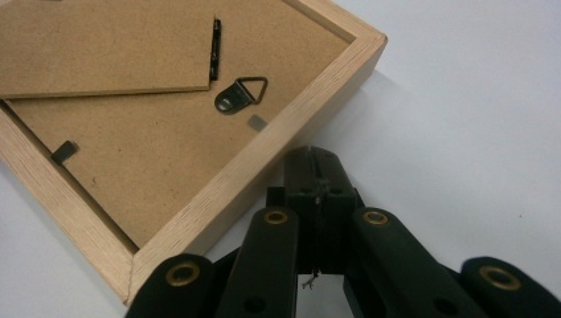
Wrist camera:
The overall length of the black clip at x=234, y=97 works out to 2 centimetres.
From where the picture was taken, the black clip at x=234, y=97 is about 10 centimetres away.
